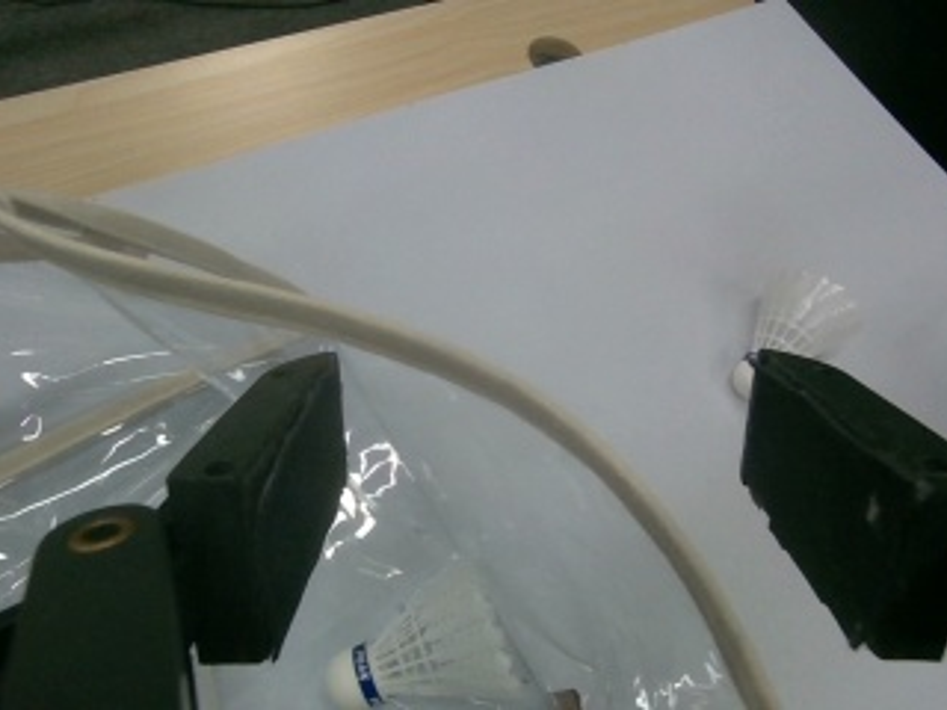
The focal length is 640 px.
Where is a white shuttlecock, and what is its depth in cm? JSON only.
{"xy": [806, 312], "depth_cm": 38.1}
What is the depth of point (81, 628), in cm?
5.4
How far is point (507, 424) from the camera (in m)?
0.356
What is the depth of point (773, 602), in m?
0.350
